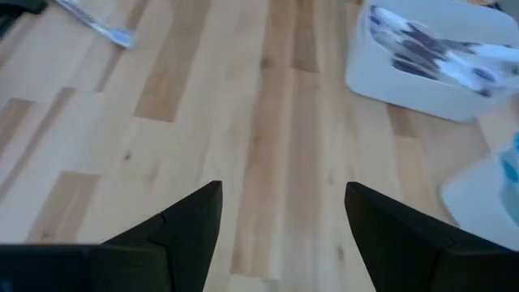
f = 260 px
If the white bin at x=464, y=21 were shoved to the right across the picture, would it head toward the middle or the edge?
[1] the edge
[2] the middle
1
Which side of the frame, right or left, holds the white bin at x=464, y=21?
[1] right
[2] left
1
If the toothbrush at x=119, y=36 slid straight away from the gripper, which way would it move across this image, left or right?
[1] right
[2] left
2
